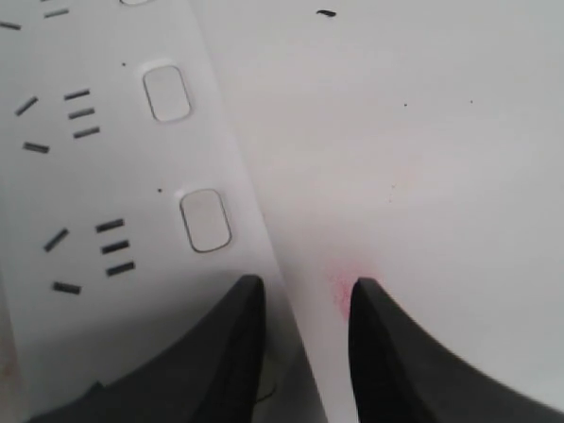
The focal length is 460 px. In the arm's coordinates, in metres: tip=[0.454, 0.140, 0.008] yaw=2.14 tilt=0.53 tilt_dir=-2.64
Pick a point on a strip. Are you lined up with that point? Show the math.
Strip: pixel (61, 235)
Where the gripper would land: (307, 335)
Error right in the picture: about -0.063 m
Error up in the picture: about 0.025 m
Picture right, in the arm's axes = (cos(yaw), sin(yaw)) = (cos(2.14), sin(2.14)) = (-0.539, 0.842)
Picture up, in the arm's axes = (-sin(yaw), cos(yaw)) = (-0.842, -0.539)
Move = error right * picture right + error up * picture up = -0.063 * (-0.539, 0.842) + 0.025 * (-0.842, -0.539) = (0.013, -0.067) m
Goal = tip + move = (0.454, 0.140) + (0.013, -0.067) = (0.467, 0.073) m
Length of the move = sqrt(0.013^2 + (-0.067)^2) = 0.068 m
Lined up (within 0.02 m)? 0.068 >= 0.02, so no
